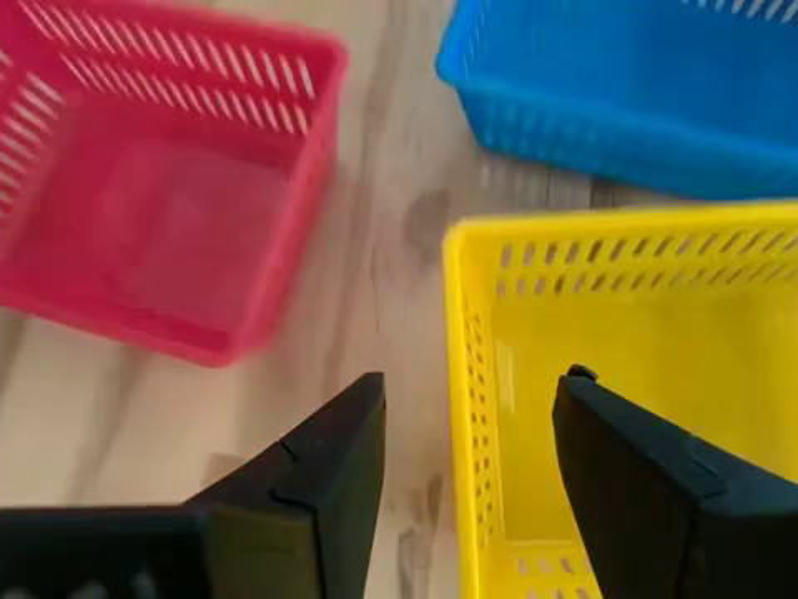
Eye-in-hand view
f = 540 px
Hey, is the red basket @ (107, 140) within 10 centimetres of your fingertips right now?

no

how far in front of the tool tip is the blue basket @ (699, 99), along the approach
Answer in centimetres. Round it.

Something like 14 centimetres.

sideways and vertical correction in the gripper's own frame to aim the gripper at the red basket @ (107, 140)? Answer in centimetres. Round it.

It's 15 centimetres left and 4 centimetres up in the gripper's frame.

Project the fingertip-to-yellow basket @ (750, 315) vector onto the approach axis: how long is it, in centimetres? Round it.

About 9 centimetres along the axis.

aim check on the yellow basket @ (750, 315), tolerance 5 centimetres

no

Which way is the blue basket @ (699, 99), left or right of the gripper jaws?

Right, that's it.

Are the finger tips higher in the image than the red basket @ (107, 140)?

No.

